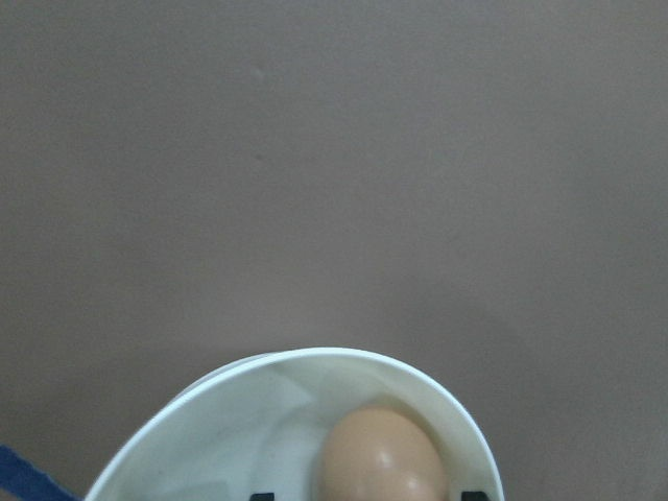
Operator: Would you say point (86, 340) lies more than 23 centimetres from where the camera is?
Robot: nope
Operator: Would you say point (665, 448) is behind point (213, 473), depth-wise, from the camera's view?
Robot: yep
Operator: Which would the camera see as farther away: point (532, 56) or the egg?
Robot: point (532, 56)
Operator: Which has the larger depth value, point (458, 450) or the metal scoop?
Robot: metal scoop not visible
